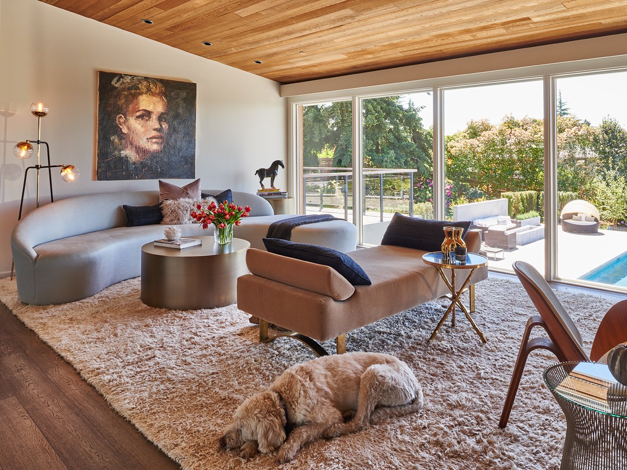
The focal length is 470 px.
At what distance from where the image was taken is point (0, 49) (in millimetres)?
4830

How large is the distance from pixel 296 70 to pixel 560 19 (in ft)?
11.7

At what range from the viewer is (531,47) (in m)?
4.81

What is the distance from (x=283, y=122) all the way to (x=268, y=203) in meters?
1.59

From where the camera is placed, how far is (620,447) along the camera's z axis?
1.49 m

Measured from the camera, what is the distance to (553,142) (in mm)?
4873

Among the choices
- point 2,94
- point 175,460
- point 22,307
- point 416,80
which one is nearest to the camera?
point 175,460

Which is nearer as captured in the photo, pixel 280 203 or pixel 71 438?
pixel 71 438

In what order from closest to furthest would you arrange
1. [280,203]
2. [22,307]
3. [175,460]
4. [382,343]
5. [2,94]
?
[175,460]
[382,343]
[22,307]
[2,94]
[280,203]

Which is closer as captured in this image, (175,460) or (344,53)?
(175,460)

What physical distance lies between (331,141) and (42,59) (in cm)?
383

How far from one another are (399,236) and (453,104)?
90.3 inches

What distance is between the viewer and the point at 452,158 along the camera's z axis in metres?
5.75

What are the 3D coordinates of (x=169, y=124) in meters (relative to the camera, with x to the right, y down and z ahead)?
(-1.87, -1.43, 6.17)

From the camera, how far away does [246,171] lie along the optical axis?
23.6 ft

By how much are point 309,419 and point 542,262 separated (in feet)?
13.1

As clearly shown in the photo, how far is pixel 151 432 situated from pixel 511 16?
13.8 ft

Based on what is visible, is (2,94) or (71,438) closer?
(71,438)

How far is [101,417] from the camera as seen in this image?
2.28m

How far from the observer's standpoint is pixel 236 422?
1977mm

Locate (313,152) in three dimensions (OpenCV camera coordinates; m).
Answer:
(0.01, -1.30, 7.47)

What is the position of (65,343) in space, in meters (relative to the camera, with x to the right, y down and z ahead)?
(-1.66, 0.73, 3.19)

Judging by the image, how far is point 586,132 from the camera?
4.65 meters
